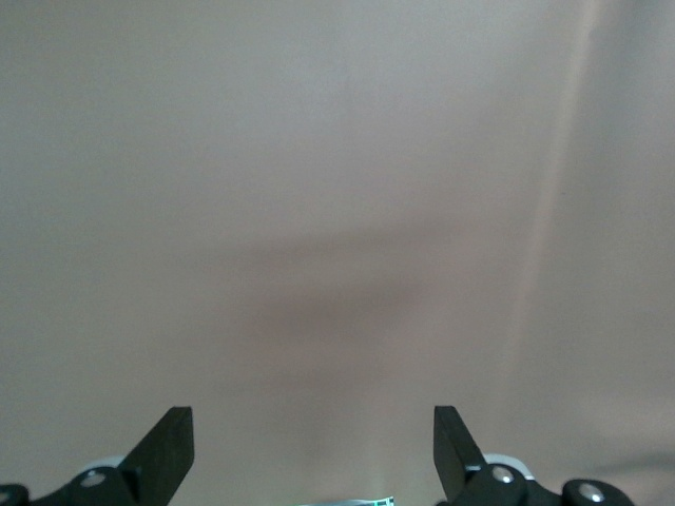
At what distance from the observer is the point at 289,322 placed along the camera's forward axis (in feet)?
1.96

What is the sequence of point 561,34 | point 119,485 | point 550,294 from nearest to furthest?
1. point 119,485
2. point 561,34
3. point 550,294

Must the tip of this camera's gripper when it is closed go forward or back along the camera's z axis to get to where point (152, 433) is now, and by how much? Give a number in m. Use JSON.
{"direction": "back", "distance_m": 0.037}

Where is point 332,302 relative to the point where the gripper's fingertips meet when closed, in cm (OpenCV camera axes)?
(-0.1, 0.2, 42.6)

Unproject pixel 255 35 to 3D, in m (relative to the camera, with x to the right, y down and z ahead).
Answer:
(-0.103, -0.270, 0.492)

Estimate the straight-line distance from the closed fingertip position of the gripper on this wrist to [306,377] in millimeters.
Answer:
475

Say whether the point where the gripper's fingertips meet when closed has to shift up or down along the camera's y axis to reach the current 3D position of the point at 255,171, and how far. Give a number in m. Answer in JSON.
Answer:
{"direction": "up", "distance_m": 0.176}

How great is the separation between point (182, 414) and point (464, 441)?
0.311ft

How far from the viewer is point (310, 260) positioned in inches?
22.57

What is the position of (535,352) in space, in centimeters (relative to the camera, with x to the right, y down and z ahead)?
(29.6, 14.5, 61.9)

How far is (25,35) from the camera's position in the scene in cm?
48.5

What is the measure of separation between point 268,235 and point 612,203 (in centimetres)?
47.7

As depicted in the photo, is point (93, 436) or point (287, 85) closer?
point (287, 85)

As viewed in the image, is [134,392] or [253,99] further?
[134,392]

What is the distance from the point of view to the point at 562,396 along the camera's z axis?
2.101 feet

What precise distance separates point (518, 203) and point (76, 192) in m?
0.60

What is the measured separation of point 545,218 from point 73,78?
2.101 ft

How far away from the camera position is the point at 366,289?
0.59 m

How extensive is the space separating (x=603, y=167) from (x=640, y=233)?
11.6cm

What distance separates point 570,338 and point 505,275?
0.490 feet

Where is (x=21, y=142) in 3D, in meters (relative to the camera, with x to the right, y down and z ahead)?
(-0.410, -0.147, 0.520)

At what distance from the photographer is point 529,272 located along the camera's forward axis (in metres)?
0.58

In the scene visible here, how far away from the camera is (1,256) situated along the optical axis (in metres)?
0.56

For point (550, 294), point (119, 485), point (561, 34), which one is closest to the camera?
point (119, 485)

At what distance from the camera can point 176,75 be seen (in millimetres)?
503

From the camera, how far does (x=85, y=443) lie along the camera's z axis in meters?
0.63
